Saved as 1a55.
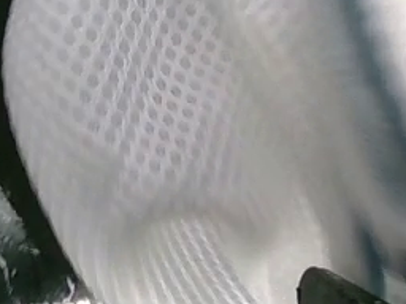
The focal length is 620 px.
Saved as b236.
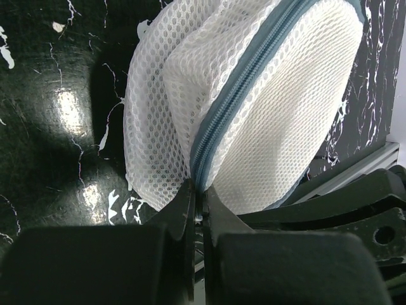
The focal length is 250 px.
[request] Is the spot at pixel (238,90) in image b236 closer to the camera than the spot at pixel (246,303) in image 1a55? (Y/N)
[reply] Y
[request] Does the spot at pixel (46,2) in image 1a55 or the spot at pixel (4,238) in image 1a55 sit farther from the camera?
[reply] The spot at pixel (4,238) in image 1a55
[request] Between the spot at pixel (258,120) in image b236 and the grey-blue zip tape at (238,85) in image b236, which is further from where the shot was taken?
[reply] The spot at pixel (258,120) in image b236
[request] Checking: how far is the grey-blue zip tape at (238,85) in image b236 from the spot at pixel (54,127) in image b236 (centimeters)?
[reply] 11.8 centimeters
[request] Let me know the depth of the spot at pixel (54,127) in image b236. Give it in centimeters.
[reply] 15.4 centimeters
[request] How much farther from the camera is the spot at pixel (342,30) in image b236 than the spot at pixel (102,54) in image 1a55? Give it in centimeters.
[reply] 2.3 centimeters
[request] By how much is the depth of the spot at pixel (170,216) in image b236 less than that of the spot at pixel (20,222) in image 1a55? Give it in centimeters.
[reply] 8.0 centimeters
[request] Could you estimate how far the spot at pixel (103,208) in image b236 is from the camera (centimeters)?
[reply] 18.3 centimeters
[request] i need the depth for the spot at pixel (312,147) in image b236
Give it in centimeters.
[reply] 21.3 centimeters
